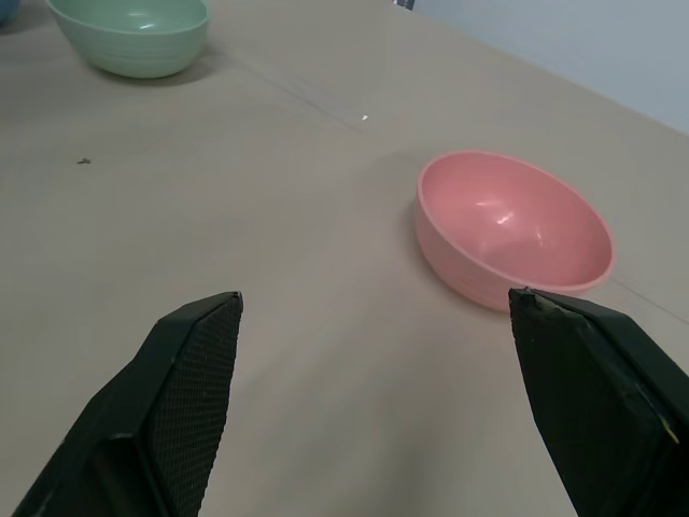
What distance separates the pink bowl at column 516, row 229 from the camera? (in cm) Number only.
31.8
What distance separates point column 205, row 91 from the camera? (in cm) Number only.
39.1
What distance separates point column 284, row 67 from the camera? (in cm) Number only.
46.2
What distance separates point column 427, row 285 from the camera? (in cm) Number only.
27.8
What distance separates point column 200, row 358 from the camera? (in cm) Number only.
7.5
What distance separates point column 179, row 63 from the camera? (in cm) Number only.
37.0
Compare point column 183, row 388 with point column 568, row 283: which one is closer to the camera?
point column 183, row 388
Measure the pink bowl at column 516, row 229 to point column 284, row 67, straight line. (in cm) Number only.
30.4
